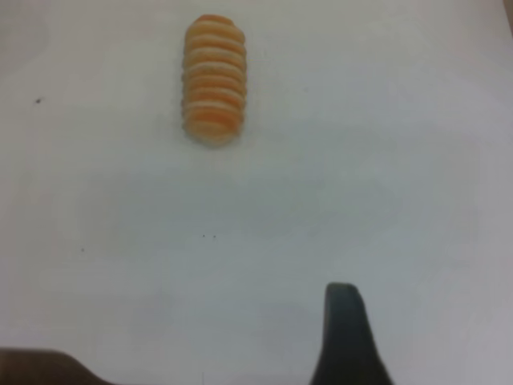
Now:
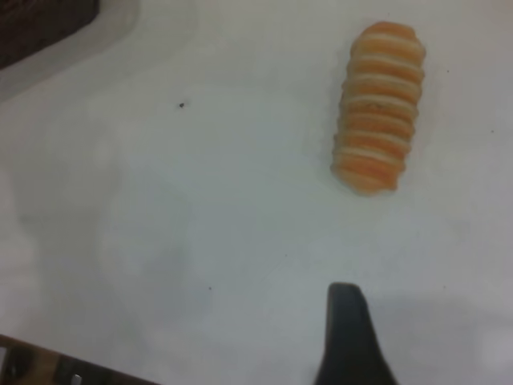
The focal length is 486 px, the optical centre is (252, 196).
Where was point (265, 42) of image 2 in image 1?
[112, 44]
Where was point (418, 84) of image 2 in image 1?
[242, 56]
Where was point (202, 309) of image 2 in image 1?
[77, 269]
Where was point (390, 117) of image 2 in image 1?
[223, 76]
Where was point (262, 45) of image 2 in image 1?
[109, 46]
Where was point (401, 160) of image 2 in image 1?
[238, 109]
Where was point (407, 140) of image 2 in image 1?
[241, 96]
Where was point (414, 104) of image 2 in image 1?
[242, 71]
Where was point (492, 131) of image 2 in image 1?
[306, 89]
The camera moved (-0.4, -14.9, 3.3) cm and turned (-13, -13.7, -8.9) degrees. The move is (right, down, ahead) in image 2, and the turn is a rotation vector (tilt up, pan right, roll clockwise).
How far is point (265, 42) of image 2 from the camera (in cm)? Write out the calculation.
Match in image 1: (112, 44)
Lens distortion: small
Corrected for the turn = (112, 44) rotated by (13, 13.7, 8.9) degrees = (259, -94)
Parallax in y = -94 - 42 = -136 px
Pixels from centre = -94 - 196 = -290 px
Depth = (focal length × move down - pixels from centre × move ahead) / parallax = (486 × (-14.9) - (-290) × 3.3) / (-136) = (-7241.4 - (-957)) / (-136) = -6284.4 / (-136) = 46.2 cm
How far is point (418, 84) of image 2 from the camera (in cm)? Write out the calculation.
Match in image 1: (242, 56)
Lens distortion: small
Corrected for the turn = (242, 56) rotated by (13, 13.7, 8.9) degrees = (400, -71)
Parallax in y = -71 - 84 = -155 px
Pixels from centre = -71 - 196 = -267 px
Depth = (focal length × move down - pixels from centre × move ahead) / parallax = (486 × (-14.9) - (-267) × 3.3) / (-155) = (-7241.4 - (-881.1)) / (-155) = -6360.3 / (-155) = 41.0 cm
